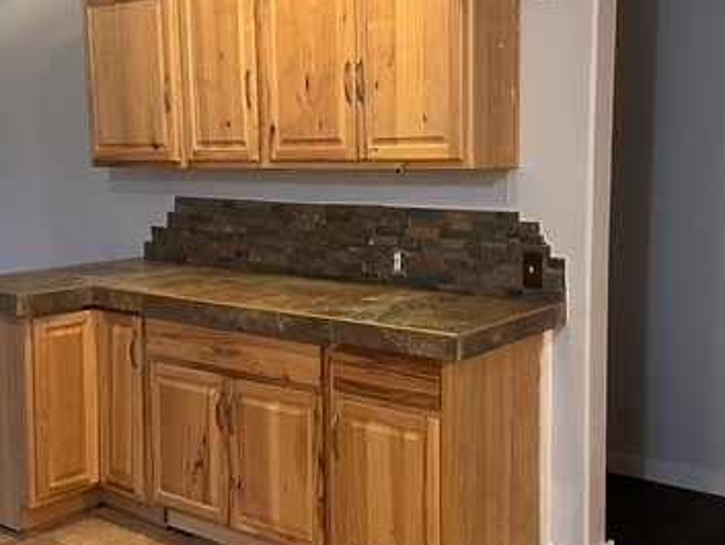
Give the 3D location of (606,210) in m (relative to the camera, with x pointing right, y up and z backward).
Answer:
(0.75, 0.19, -2.88)

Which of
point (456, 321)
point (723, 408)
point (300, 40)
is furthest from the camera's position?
point (723, 408)

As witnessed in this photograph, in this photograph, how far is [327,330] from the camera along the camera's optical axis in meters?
2.64

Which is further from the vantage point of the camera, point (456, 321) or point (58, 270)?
point (58, 270)

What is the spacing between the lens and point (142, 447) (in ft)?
10.8

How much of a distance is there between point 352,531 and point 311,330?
0.58 metres

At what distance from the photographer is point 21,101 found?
4.55m

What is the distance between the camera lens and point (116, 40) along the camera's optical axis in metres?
3.64

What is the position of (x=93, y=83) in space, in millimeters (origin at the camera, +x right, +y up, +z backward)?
(-1063, 748, -3764)

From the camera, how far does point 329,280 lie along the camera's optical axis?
11.2 ft

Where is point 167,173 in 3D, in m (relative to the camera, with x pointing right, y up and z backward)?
(-0.81, 0.41, -3.97)

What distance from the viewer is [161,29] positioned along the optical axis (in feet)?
11.4

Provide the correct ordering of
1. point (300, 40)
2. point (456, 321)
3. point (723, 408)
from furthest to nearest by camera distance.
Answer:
point (723, 408) → point (300, 40) → point (456, 321)

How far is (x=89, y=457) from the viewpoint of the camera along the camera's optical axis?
11.2 feet

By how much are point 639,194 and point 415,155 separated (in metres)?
1.30

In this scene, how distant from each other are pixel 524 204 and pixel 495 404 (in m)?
0.66

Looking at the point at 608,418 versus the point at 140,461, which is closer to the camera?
the point at 140,461

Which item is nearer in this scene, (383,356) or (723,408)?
(383,356)

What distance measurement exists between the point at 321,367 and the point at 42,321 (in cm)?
110

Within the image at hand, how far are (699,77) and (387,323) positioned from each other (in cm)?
178

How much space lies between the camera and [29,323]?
3200mm

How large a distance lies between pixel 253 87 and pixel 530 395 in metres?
1.38

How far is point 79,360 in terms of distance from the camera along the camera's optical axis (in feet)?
11.0
